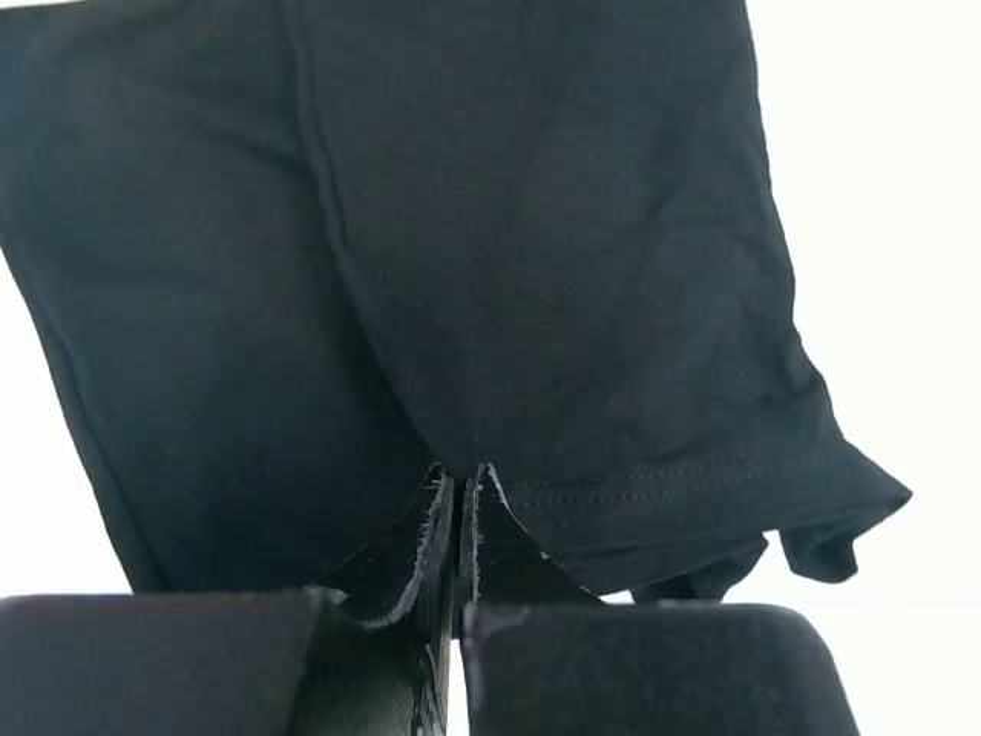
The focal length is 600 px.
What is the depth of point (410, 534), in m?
0.097
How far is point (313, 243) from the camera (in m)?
0.152
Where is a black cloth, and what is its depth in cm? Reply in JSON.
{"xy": [331, 249], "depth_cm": 15.3}
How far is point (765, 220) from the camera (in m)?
0.171
